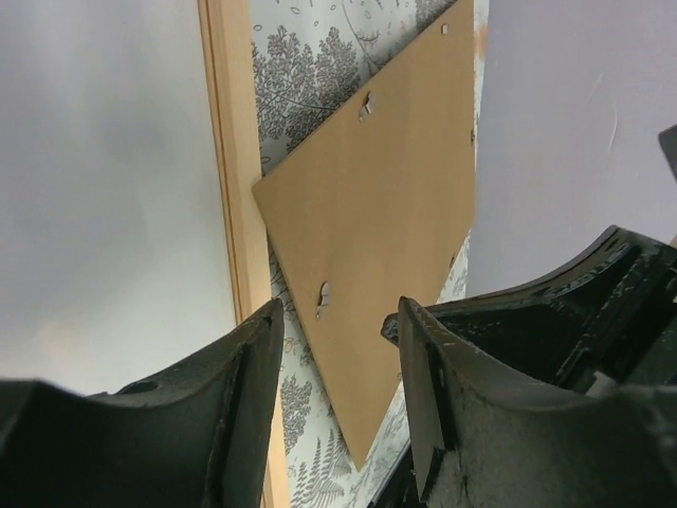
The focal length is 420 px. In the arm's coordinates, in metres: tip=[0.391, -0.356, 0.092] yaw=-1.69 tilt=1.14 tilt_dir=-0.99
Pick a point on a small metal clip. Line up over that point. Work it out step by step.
Small metal clip: pixel (323, 302)
Where the gripper would land: (191, 276)
Offset right in the picture ≈ 0.085 m
Offset up in the picture ≈ -0.036 m
Picture right, in the arm's axes = (cos(yaw), sin(yaw)) = (cos(-1.69), sin(-1.69)) = (-0.119, -0.993)
Picture up, in the arm's axes = (-sin(yaw), cos(yaw)) = (0.993, -0.119)
Move = offset right · picture right + offset up · picture up = 0.085 · (-0.119, -0.993) + (-0.036) · (0.993, -0.119) = (-0.046, -0.080) m
Target = tip + move = (0.391, -0.356) + (-0.046, -0.080) = (0.345, -0.436) m
Length of the move = √((-0.046)² + (-0.080)²) = 0.092 m
Already lined up (within 0.02 m)? 0.092 ≥ 0.02, so no
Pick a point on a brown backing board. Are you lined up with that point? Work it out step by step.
Brown backing board: pixel (367, 209)
Where the gripper would land: (191, 276)
Offset right in the picture ≈ 0.147 m
Offset up in the picture ≈ 0.015 m
Picture right, in the arm's axes = (cos(yaw), sin(yaw)) = (cos(-1.69), sin(-1.69)) = (-0.119, -0.993)
Picture up, in the arm's axes = (-sin(yaw), cos(yaw)) = (0.993, -0.119)
Move = offset right · picture right + offset up · picture up = 0.147 · (-0.119, -0.993) + 0.015 · (0.993, -0.119) = (-0.003, -0.148) m
Target = tip + move = (0.391, -0.356) + (-0.003, -0.148) = (0.388, -0.504) m
Length of the move = √((-0.003)² + (-0.148)²) = 0.148 m
Lined up (within 0.02 m)? 0.148 ≥ 0.02, so no
